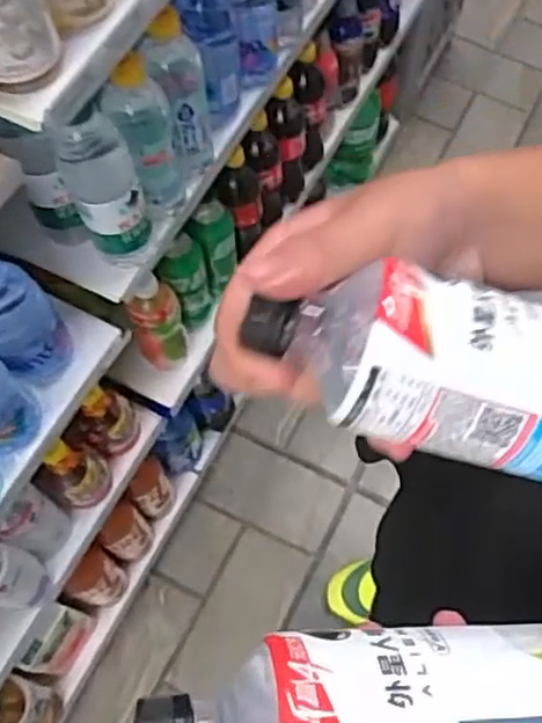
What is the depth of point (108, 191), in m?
0.681
